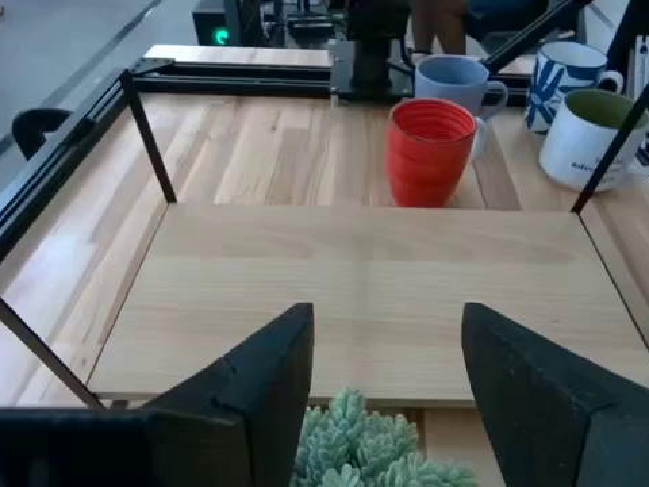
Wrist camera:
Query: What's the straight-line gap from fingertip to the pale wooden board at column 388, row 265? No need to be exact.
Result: My estimate: 27 cm.
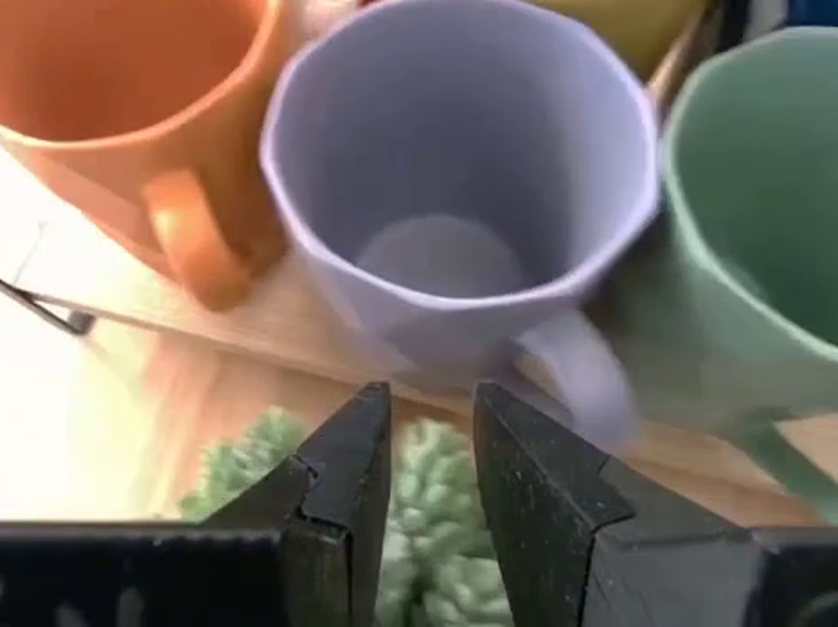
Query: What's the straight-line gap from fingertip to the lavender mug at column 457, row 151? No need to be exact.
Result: My estimate: 11 cm.
